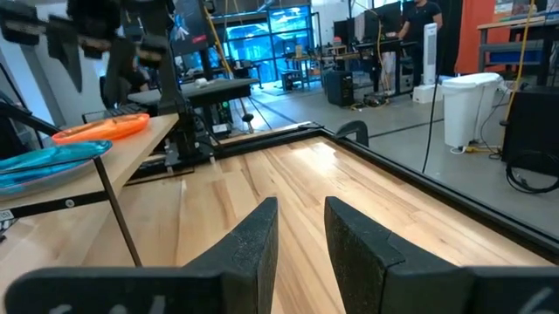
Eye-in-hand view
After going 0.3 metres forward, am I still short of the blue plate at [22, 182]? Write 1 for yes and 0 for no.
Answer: 0
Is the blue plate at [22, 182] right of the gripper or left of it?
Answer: left
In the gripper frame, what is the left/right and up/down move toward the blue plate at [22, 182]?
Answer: left 0.253 metres, down 0.059 metres
